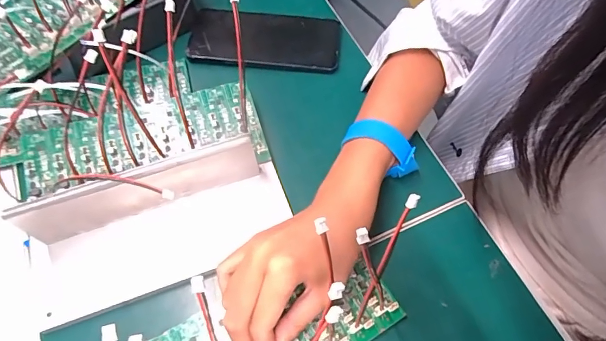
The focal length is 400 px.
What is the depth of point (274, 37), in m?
0.42
